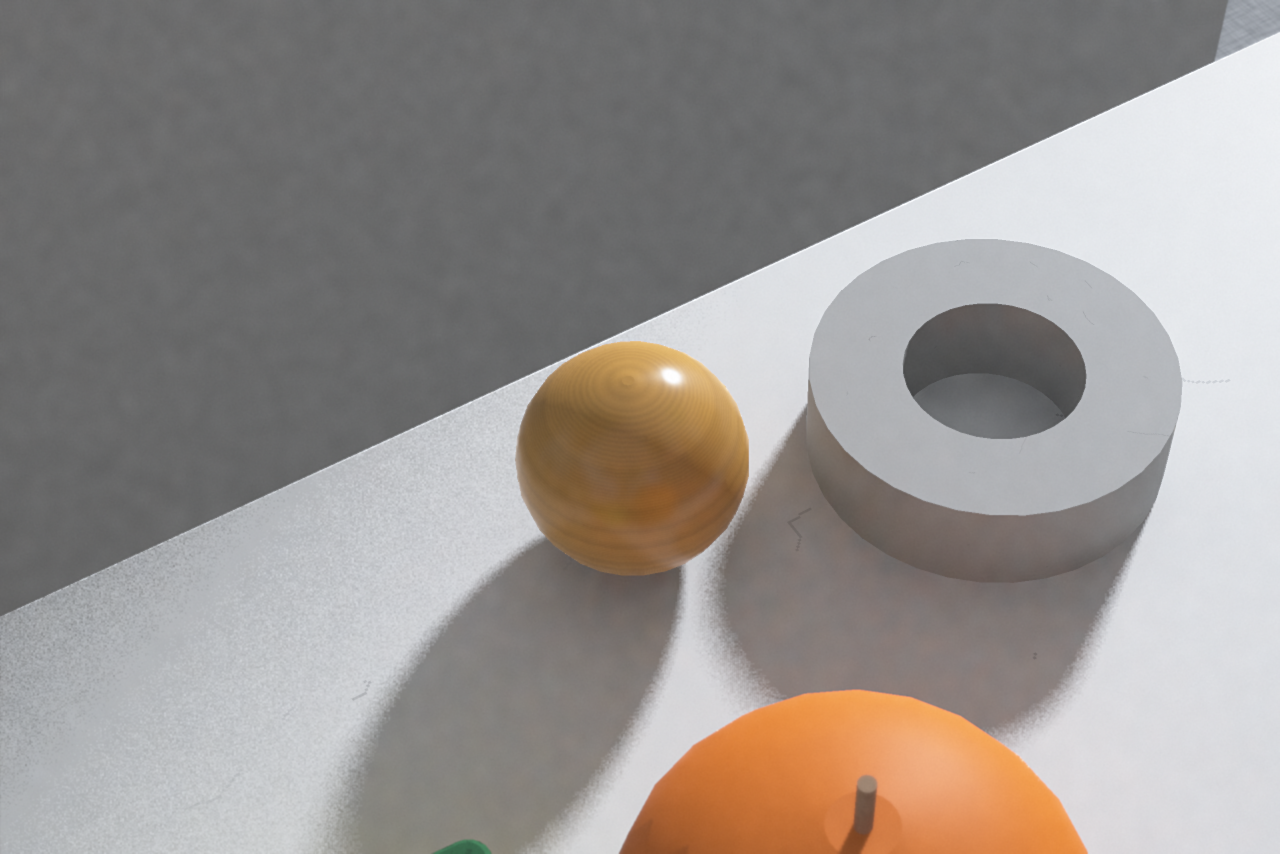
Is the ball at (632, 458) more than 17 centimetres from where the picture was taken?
Yes.
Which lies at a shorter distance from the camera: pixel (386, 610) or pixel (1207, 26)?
pixel (386, 610)
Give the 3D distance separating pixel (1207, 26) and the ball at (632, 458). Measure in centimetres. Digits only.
72.8
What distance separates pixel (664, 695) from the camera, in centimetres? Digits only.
35.2
